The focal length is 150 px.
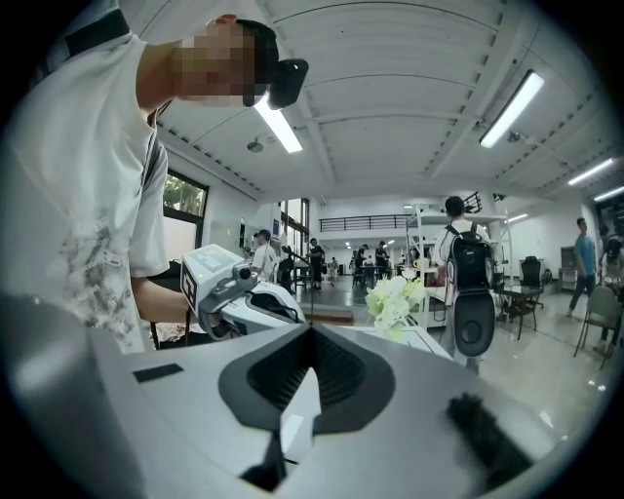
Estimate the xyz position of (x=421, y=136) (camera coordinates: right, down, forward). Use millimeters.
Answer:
(1579, -1687, 1547)

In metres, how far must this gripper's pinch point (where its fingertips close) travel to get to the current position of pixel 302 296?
3.962

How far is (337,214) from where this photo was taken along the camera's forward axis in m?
4.627

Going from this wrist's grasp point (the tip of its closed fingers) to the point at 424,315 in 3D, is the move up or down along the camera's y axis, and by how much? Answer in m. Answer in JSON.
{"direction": "down", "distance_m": 0.903}

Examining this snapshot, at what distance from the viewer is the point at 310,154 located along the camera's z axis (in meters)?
2.205

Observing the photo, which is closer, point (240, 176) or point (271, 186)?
point (240, 176)

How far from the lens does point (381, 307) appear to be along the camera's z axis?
0.280 meters

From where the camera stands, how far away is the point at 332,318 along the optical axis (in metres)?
2.572

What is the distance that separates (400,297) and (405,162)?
9.807ft

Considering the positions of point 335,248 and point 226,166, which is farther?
point 335,248

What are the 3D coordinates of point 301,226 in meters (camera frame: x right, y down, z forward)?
(-0.435, -0.813, 4.837)

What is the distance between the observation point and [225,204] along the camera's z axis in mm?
2588

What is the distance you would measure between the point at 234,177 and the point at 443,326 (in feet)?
15.349

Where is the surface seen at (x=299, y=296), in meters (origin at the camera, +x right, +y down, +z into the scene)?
(-0.407, 1.252, 3.874)

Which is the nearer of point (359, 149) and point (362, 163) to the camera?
point (359, 149)

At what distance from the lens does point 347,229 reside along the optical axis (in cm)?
449.5

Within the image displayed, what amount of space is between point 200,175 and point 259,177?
119.8 cm

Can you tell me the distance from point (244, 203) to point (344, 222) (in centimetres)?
294.6

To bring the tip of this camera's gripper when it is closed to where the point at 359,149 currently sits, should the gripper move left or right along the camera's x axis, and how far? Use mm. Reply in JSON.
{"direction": "right", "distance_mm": 729}

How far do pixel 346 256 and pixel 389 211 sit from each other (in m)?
1.991

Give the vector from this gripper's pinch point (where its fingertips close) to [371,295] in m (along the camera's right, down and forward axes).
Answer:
(0.132, 0.045, 0.194)

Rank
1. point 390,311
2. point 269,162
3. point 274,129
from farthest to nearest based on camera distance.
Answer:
point 269,162 → point 274,129 → point 390,311

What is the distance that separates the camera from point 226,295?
0.173 metres

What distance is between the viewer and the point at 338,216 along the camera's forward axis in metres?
4.597

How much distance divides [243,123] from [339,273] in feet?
14.312

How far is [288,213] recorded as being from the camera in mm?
4565

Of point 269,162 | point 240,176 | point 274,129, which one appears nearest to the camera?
point 274,129
